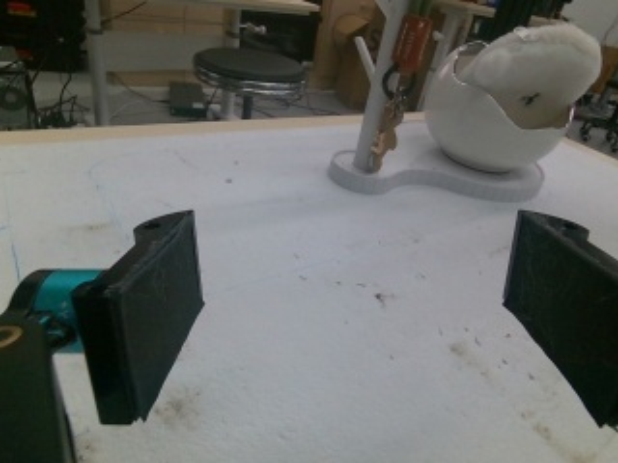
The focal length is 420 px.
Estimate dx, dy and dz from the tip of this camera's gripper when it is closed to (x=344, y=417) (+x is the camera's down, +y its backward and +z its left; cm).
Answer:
(7.2, -6.4, -0.3)

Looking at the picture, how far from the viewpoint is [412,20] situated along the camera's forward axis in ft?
0.961

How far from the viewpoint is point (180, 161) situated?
34.6cm

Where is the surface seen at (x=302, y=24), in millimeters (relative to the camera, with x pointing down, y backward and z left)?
(-1264, -2544, 40)

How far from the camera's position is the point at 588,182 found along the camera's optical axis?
474 mm

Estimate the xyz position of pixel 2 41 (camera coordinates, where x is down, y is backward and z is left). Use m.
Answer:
(-0.934, -2.069, 1.501)

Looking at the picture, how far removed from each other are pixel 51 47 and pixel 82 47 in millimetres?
143

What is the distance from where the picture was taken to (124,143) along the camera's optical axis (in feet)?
1.163

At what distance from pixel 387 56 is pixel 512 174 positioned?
7.51 inches

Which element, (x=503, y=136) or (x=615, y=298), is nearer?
(x=615, y=298)

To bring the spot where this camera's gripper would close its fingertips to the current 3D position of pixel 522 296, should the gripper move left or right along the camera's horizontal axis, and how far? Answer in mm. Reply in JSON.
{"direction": "right", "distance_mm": 40}

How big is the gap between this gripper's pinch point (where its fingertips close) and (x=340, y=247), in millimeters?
167

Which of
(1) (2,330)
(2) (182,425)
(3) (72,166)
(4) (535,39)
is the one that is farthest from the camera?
(4) (535,39)

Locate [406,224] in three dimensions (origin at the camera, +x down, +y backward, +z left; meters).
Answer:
(-0.005, -0.320, -0.075)

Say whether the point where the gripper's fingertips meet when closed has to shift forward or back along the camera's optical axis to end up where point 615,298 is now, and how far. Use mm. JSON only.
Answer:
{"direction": "back", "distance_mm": 42}

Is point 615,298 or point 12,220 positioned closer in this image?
point 615,298

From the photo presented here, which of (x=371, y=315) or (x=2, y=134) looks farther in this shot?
(x=2, y=134)

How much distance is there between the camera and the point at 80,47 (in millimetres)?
2177

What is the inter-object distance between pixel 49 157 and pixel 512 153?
0.382 metres

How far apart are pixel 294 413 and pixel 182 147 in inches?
10.40

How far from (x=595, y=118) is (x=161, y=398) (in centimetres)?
405.3

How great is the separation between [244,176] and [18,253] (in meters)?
0.165

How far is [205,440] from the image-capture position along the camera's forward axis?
0.160m

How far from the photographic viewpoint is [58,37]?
2.130 meters

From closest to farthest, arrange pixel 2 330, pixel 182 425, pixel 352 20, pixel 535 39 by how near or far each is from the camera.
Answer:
pixel 2 330, pixel 182 425, pixel 535 39, pixel 352 20

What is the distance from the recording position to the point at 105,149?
0.340m

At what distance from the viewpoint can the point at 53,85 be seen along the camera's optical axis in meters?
2.009
